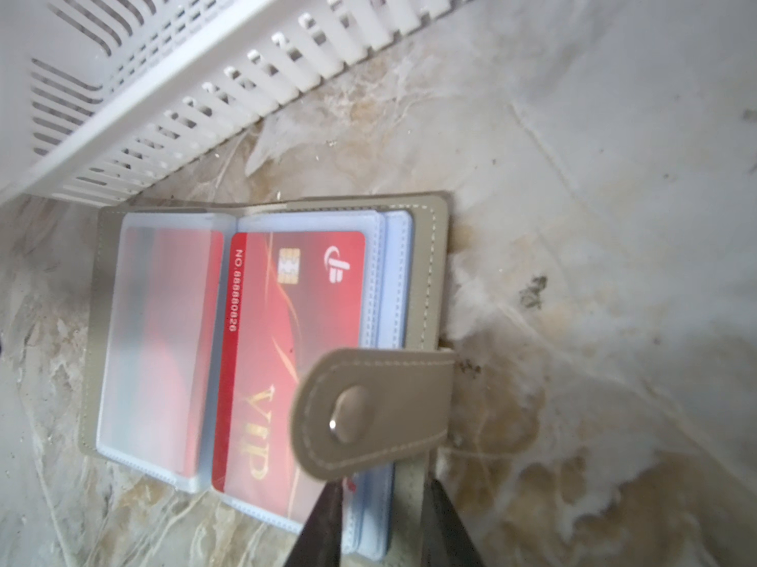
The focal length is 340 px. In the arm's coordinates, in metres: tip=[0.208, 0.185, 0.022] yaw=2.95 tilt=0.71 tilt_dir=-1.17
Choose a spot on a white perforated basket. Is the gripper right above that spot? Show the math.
White perforated basket: pixel (142, 90)
Where the gripper would land: (390, 496)
Error right in the image: about -0.062 m
Error up in the image: about 0.109 m
Image right, in the arm's axes = (cos(yaw), sin(yaw)) = (cos(2.95), sin(2.95)) = (-0.982, 0.190)
Image up, in the arm's axes = (-sin(yaw), cos(yaw)) = (-0.190, -0.982)
Move = error right * image right + error up * image up = -0.062 * (-0.982, 0.190) + 0.109 * (-0.190, -0.982) = (0.040, -0.119) m
New position = tip + move = (0.208, 0.185) + (0.040, -0.119) = (0.248, 0.066) m
Distance to move = sqrt(0.040^2 + (-0.119)^2) = 0.126 m
Lined up (within 0.02 m)? 0.126 >= 0.02, so no
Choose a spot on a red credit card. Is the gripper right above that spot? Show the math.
Red credit card: pixel (296, 273)
Where the gripper would land: (390, 496)
Error right in the image: about -0.030 m
Error up in the image: about 0.061 m
Image right, in the arm's axes = (cos(yaw), sin(yaw)) = (cos(2.95), sin(2.95)) = (-0.982, 0.190)
Image up, in the arm's axes = (-sin(yaw), cos(yaw)) = (-0.190, -0.982)
Move = error right * image right + error up * image up = -0.030 * (-0.982, 0.190) + 0.061 * (-0.190, -0.982) = (0.018, -0.066) m
New position = tip + move = (0.208, 0.185) + (0.018, -0.066) = (0.226, 0.119) m
Distance to move = sqrt(0.018^2 + (-0.066)^2) = 0.068 m
Lined up (within 0.02 m)? 0.068 >= 0.02, so no
